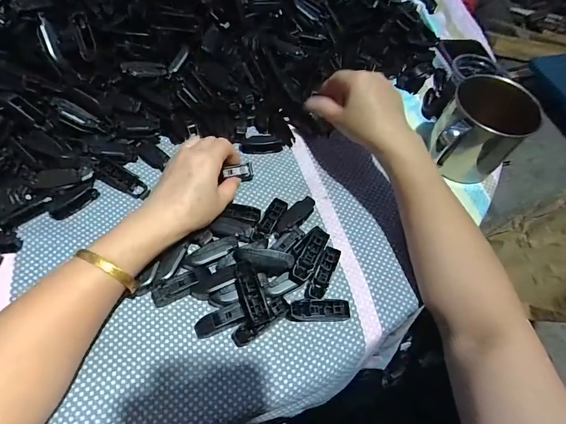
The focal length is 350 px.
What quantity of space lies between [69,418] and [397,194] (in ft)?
1.126

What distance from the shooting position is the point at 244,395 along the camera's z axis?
294 mm

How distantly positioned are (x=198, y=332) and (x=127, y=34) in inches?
12.73

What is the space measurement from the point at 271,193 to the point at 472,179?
0.249m

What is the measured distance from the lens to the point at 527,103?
384mm

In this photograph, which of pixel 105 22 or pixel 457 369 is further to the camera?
pixel 105 22

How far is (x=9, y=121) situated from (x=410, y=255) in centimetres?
42.6

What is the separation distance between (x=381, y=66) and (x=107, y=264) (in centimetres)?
45.6

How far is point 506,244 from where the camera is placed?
3.494 ft

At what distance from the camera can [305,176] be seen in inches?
16.46

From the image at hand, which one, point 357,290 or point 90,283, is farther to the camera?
point 357,290

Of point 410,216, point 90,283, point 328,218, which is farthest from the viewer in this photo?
point 328,218

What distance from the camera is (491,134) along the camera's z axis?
1.230 feet

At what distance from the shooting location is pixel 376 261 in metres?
0.368

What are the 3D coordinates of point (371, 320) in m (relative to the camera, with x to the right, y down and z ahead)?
(0.084, 0.103, 0.336)

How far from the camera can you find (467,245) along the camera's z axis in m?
0.337

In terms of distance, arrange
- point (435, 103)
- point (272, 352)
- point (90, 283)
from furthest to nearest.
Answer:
point (435, 103), point (272, 352), point (90, 283)

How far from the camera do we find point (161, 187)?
0.321 metres

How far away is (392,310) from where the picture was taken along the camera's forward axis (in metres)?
0.342

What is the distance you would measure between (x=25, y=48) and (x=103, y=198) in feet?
0.561

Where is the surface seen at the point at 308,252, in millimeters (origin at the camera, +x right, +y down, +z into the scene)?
(24, 39, 343)

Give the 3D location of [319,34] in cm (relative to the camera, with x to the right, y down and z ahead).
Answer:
(5.0, -24.3, 48.0)

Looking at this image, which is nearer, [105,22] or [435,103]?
[105,22]
